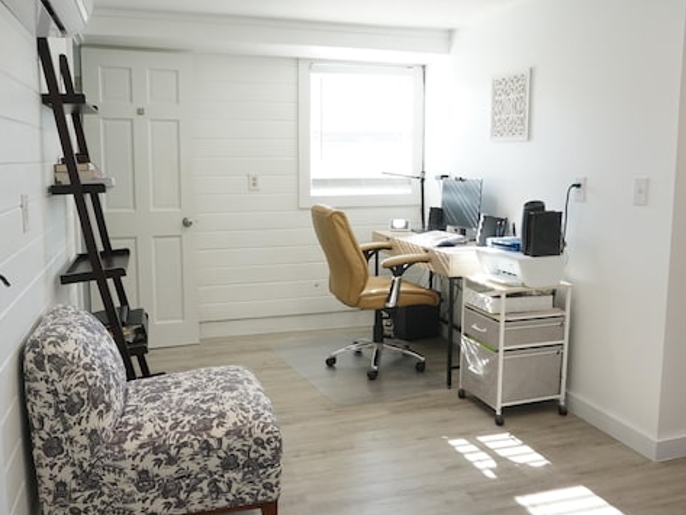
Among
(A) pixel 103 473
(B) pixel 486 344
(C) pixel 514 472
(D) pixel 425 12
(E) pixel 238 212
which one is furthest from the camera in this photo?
(E) pixel 238 212

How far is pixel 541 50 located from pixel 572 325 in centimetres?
150

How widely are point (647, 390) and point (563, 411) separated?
534 millimetres

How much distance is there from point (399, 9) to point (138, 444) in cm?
291

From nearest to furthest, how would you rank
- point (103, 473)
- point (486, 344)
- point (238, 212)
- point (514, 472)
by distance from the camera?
point (103, 473) → point (514, 472) → point (486, 344) → point (238, 212)

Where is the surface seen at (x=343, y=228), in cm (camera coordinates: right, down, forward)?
(0, -17, 361)

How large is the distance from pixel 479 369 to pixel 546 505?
96 centimetres

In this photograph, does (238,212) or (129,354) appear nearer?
(129,354)

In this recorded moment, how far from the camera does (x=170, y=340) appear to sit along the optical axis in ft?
14.7

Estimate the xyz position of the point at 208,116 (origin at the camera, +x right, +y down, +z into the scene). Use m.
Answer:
(-0.96, -1.00, 4.48)

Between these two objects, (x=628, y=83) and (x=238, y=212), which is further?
(x=238, y=212)

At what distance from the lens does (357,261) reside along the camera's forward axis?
3680 millimetres

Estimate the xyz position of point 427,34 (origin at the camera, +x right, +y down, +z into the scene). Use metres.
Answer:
(0.58, -1.55, 4.39)

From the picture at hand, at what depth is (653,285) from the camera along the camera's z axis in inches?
110

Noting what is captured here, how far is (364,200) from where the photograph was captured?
4.96 metres

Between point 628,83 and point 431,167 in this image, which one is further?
point 431,167

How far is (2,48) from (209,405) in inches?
50.2

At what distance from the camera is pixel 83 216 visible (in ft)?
8.18

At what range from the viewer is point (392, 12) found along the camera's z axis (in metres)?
3.84

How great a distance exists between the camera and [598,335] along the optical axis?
3143mm

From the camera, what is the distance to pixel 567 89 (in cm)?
327

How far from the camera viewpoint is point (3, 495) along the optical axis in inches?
62.7

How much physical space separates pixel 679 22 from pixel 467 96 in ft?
5.86
